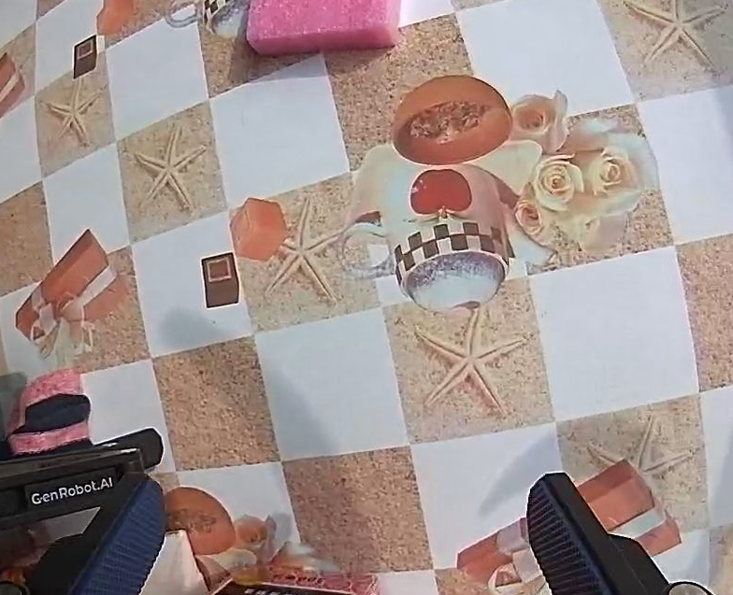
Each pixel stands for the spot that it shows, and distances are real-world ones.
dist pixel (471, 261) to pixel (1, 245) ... 30.7 centimeters.
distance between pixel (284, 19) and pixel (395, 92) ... 6.3 centimeters.
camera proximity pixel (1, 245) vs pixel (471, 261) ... Pixel (471, 261).
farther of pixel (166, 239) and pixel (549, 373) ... Pixel (166, 239).
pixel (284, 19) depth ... 24.6 centimeters.
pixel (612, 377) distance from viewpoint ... 22.8 centimeters.
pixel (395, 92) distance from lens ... 25.3 centimeters.
